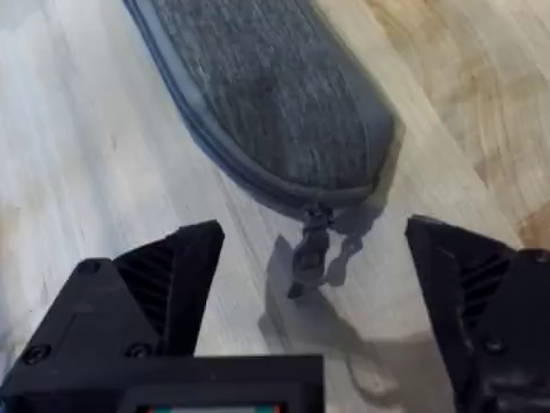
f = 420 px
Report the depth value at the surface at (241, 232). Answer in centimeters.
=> 26.2 centimeters
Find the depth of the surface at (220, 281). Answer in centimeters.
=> 26.7 centimeters
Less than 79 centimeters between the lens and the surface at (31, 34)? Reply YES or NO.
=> YES
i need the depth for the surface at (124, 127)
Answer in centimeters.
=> 33.5 centimeters
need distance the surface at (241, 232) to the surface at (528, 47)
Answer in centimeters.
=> 18.2 centimeters
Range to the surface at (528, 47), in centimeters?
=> 18.0 centimeters
